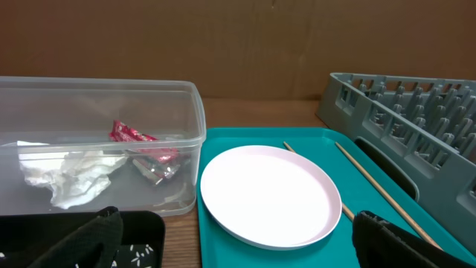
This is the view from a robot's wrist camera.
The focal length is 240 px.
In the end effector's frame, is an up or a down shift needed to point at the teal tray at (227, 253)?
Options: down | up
down
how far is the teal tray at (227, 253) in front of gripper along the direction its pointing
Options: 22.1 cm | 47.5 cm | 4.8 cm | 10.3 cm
10.3 cm
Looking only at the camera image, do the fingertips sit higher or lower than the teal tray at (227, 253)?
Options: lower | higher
higher
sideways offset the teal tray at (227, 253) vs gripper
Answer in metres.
Left: 0.012 m.
